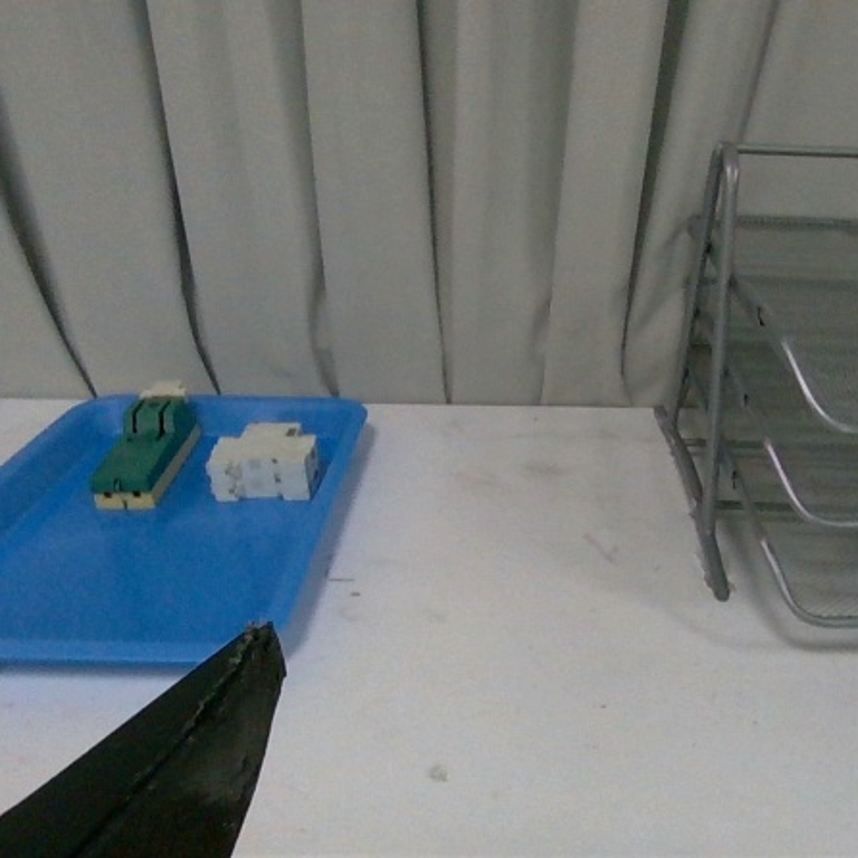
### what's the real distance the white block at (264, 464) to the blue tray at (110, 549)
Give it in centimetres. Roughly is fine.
About 12 cm.

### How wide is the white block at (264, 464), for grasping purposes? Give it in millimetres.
About 85 mm.

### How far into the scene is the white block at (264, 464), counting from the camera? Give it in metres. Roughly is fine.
About 0.59 m.

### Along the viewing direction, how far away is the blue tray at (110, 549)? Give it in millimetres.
About 547 mm.

